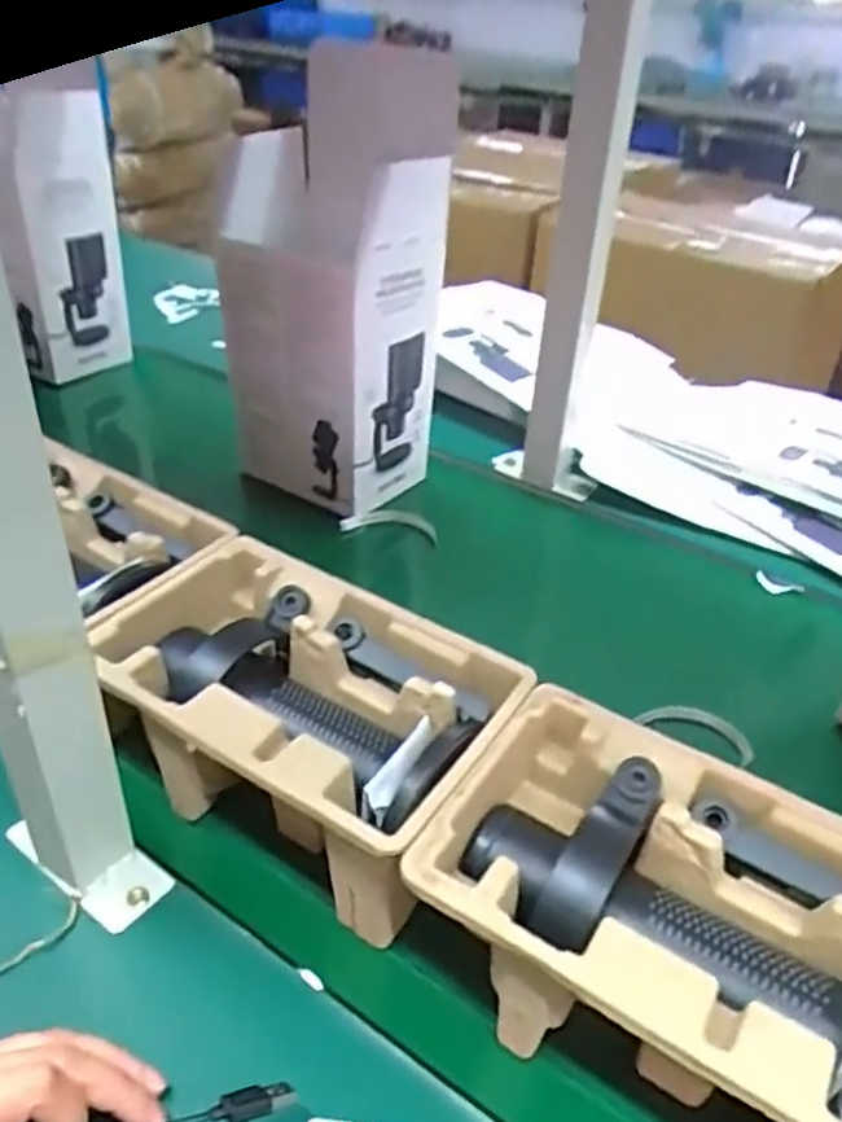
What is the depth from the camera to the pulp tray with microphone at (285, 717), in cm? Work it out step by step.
Edge pixels: (96, 625), (438, 809)
Actual size parallel to the image plane ≈ 22.9 cm
Apparent size = √((438 - 96)² + (809 - 625)²) = 388 px
Focal length ≈ 830 px
Depth = focal length · actual size / apparent size = 830 · 22.9 / 388 = 49.0 cm
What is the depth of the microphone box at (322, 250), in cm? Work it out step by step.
Edge pixels: (352, 41), (313, 504)
Actual size parallel to the image plane ≈ 42.3 cm
Apparent size = √((352 - 313)² + (504 - 41)²) = 465 px
Depth = focal length · actual size / apparent size = 830 · 42.3 / 465 = 75.5 cm
